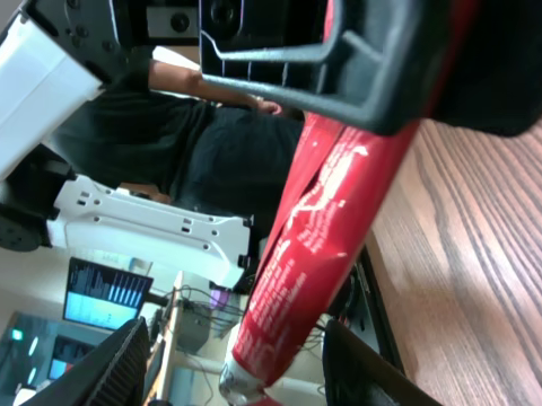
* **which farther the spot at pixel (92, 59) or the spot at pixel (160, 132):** spot at pixel (160, 132)
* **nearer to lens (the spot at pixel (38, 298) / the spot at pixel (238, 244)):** spot at pixel (238, 244)
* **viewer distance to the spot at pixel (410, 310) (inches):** 15
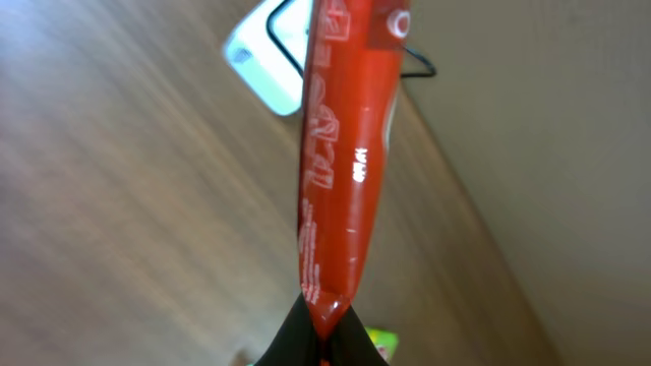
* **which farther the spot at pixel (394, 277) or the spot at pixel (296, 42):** spot at pixel (394, 277)
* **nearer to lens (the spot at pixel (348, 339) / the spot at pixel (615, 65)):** spot at pixel (348, 339)
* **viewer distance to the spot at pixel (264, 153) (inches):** 14
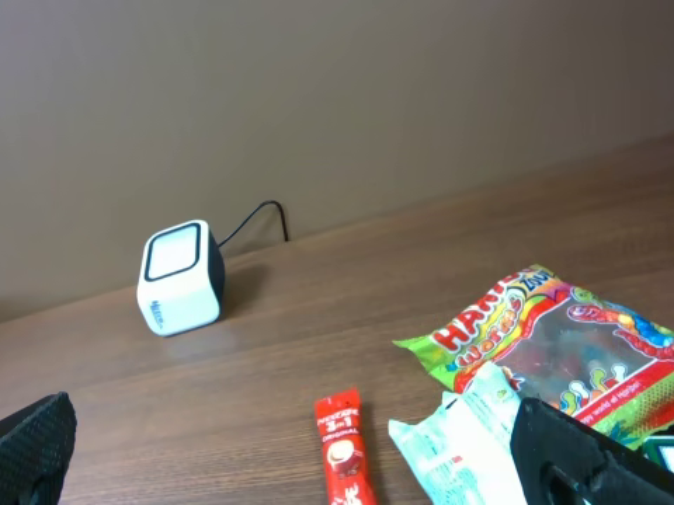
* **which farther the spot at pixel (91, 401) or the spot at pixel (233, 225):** spot at pixel (233, 225)
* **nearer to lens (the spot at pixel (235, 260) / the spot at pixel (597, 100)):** spot at pixel (597, 100)
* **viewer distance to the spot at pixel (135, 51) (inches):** 21
